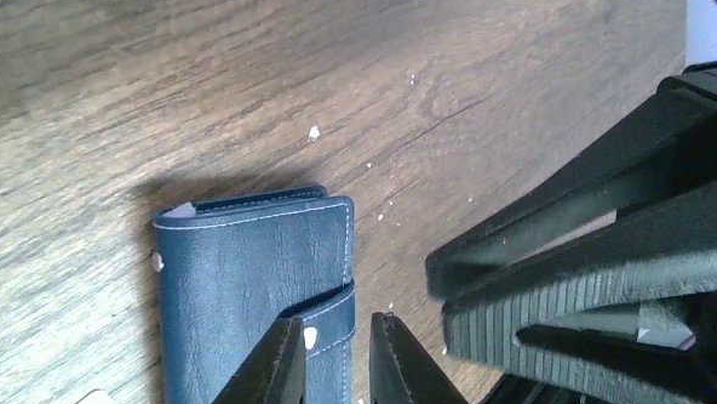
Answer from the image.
Tell the distance of the fingers tips to the navy-blue stitched leather card holder @ [246, 261]. ~7.7 cm
